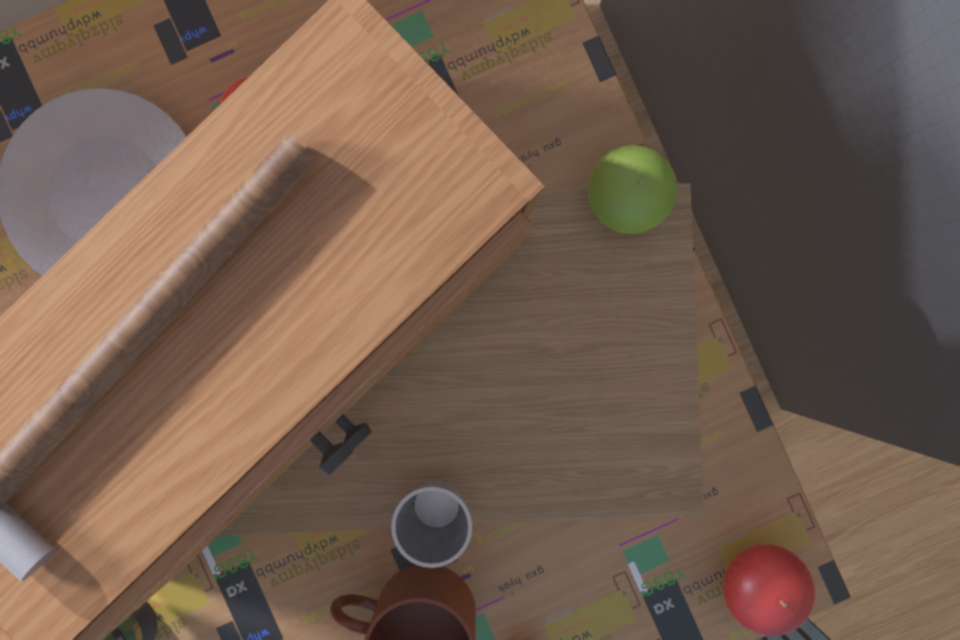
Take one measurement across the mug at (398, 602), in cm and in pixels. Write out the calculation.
True size ≈ 12.2 cm
Edges: (332, 602), (474, 602)
Apparent size = 474 − 332 = 142 px
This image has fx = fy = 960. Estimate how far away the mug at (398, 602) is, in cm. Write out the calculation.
Depth = focal length × true size ÷ apparent size = 960 × 12.2 ÷ 142 = 82.5 cm
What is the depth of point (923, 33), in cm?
79.8
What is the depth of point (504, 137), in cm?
87.8
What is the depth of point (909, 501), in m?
1.77
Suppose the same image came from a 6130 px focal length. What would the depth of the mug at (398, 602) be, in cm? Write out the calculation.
Depth = focal length × true size ÷ apparent size = 6130 × 12.2 ÷ 142 = 526.7 cm
